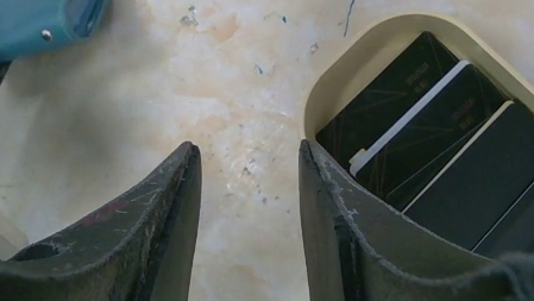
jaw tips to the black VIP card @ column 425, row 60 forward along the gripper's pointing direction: 10.7 centimeters
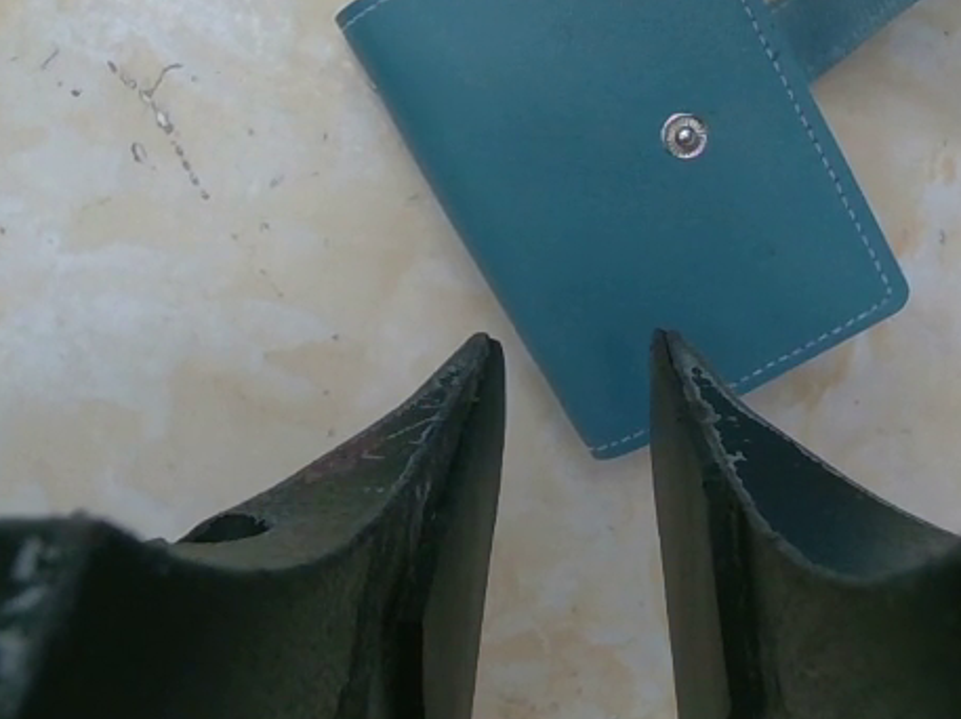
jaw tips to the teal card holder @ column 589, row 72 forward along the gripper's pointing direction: 5.3 centimeters
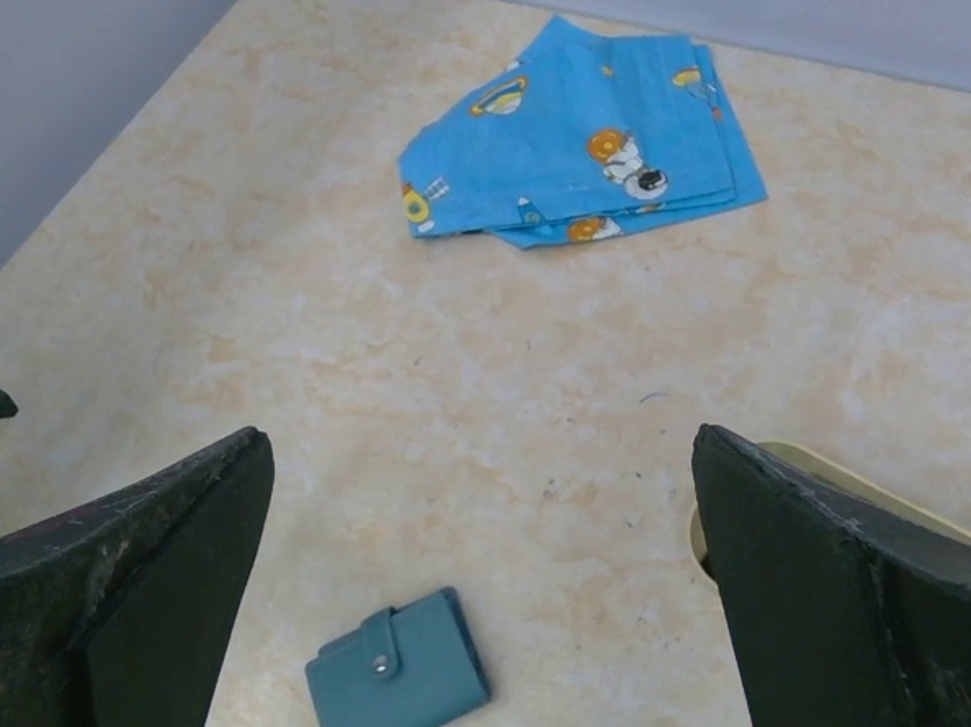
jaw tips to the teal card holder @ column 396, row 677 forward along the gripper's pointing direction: 4.4 centimeters
